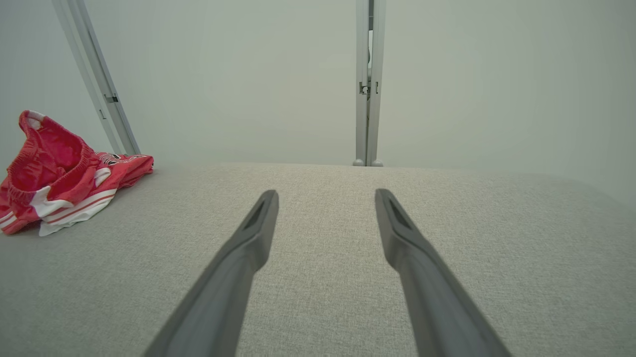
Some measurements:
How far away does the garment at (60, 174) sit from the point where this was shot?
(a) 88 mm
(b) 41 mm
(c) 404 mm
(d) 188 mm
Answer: (c) 404 mm
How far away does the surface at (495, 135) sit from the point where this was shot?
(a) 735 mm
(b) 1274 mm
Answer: (a) 735 mm
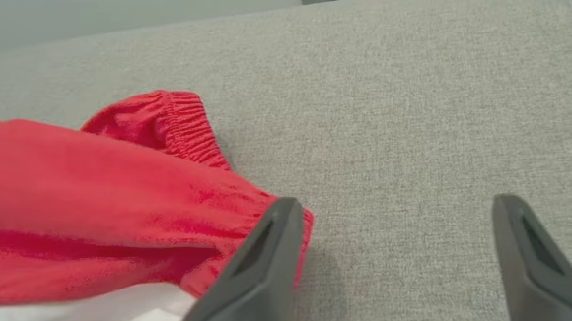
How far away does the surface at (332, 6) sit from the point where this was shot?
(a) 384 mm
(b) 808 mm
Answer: (a) 384 mm
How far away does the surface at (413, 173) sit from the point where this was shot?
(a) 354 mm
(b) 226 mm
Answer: (b) 226 mm
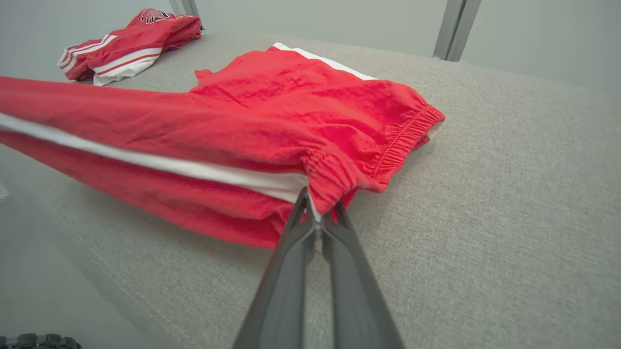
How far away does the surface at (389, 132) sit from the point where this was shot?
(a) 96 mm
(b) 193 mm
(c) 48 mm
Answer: (b) 193 mm
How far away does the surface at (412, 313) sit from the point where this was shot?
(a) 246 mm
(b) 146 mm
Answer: (b) 146 mm
